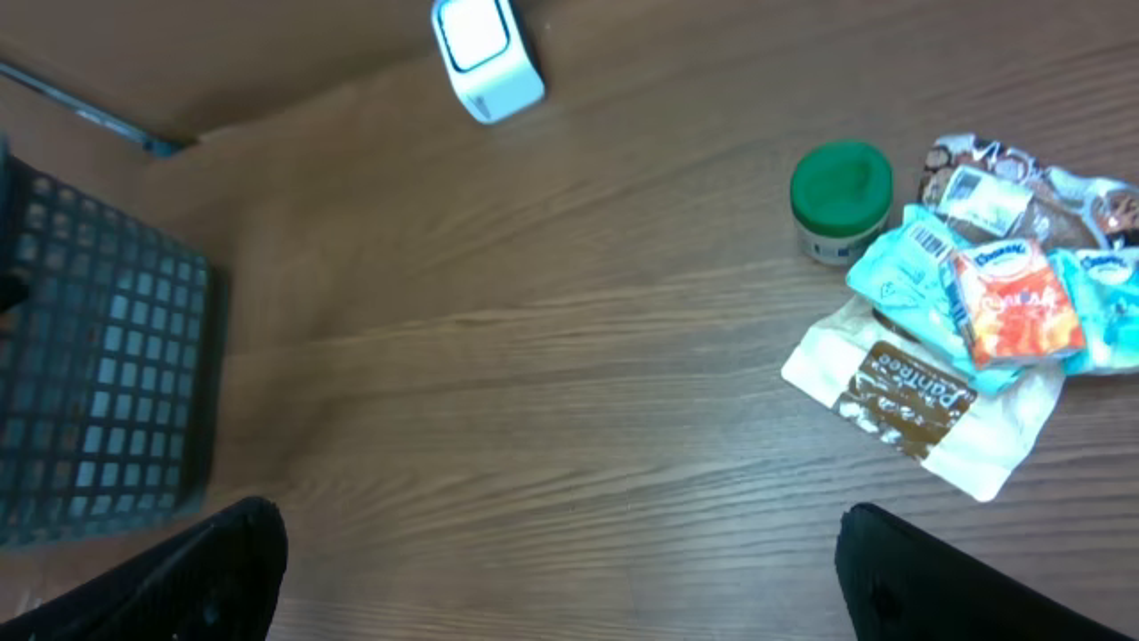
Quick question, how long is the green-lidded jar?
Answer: It comes to about 9.2 cm.
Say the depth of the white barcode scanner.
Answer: Roughly 60.3 cm from the viewpoint.
